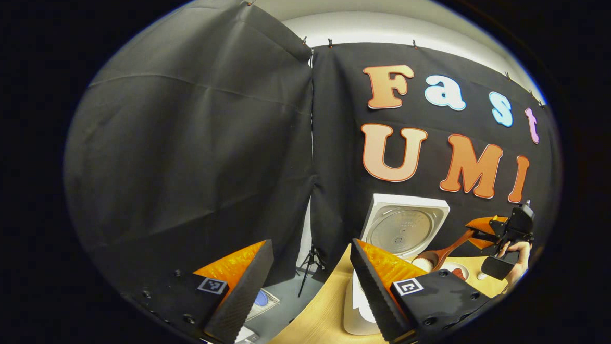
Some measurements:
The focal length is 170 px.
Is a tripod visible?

Yep

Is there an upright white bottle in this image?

Nope

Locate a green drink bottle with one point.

I don't see the green drink bottle anywhere in the frame.

